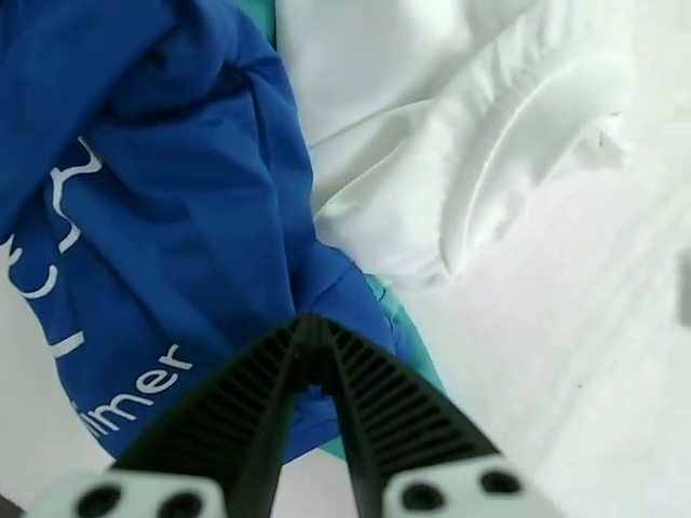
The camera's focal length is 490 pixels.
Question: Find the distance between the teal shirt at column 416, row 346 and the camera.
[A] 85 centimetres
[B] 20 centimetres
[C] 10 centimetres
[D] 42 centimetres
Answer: B

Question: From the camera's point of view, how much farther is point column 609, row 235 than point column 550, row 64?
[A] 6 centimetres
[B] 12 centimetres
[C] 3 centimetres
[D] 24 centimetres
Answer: A

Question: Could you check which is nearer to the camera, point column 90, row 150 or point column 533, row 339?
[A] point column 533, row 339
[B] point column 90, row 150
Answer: B

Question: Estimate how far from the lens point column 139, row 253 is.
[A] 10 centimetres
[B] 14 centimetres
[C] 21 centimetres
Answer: B

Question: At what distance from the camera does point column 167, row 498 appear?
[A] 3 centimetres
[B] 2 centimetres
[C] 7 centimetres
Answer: C

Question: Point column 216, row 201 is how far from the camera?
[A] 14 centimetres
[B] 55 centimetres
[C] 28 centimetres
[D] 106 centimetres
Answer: A

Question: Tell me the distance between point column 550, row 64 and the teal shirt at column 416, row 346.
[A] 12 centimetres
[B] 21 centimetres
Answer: A

